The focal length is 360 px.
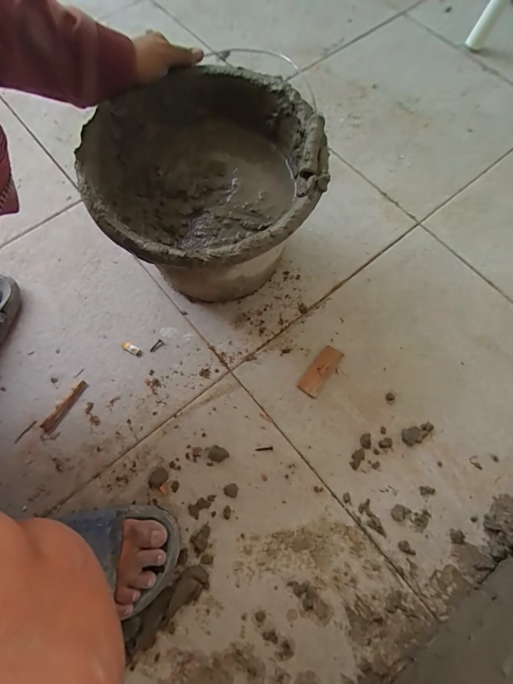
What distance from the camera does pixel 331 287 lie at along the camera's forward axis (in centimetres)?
57.1

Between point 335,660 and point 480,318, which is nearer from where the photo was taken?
point 335,660

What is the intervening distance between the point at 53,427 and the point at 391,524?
45.8 cm

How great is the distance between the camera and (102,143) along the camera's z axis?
17.48 inches

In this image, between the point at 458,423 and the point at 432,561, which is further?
the point at 458,423

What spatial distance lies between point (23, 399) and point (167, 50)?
48.3 cm

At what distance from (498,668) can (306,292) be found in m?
0.460

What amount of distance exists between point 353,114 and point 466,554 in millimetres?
750

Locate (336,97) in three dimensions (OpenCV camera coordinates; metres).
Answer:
(0.159, -0.488, 0.726)

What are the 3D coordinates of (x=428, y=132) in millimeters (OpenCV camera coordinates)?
(315, -383, 665)

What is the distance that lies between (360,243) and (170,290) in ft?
1.043

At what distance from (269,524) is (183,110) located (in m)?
0.550

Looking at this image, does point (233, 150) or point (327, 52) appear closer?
point (233, 150)

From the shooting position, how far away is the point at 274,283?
570mm

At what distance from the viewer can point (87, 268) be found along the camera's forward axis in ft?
1.881

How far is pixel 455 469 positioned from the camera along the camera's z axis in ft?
1.556

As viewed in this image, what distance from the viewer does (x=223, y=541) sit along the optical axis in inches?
17.65

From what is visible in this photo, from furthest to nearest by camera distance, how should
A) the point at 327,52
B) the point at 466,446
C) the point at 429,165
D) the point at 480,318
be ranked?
the point at 327,52 → the point at 429,165 → the point at 480,318 → the point at 466,446

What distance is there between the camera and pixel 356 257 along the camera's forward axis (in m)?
0.590

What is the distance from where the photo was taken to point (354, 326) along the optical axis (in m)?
0.546

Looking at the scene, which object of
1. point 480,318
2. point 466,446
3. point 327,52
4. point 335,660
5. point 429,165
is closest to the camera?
point 335,660

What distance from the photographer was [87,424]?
0.496 metres

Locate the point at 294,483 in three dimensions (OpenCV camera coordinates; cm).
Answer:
(5.0, 18.5, 47.4)
